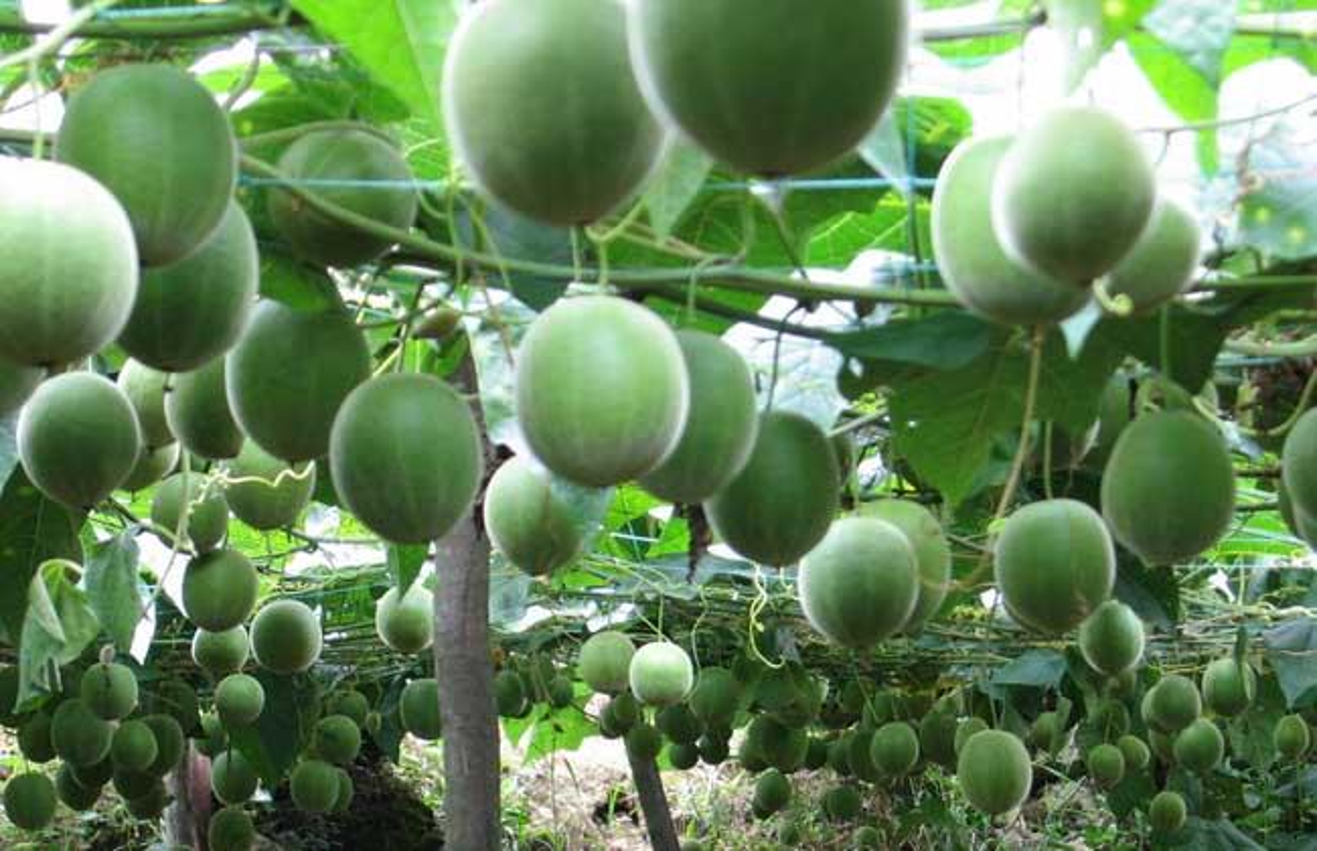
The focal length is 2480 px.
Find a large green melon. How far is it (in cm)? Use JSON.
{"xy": [155, 155], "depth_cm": 100.9}
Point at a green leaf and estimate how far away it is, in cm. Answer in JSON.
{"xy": [116, 588], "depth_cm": 141.3}
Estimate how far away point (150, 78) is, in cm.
102.9
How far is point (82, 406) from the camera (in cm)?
120.7
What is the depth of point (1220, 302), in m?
1.238
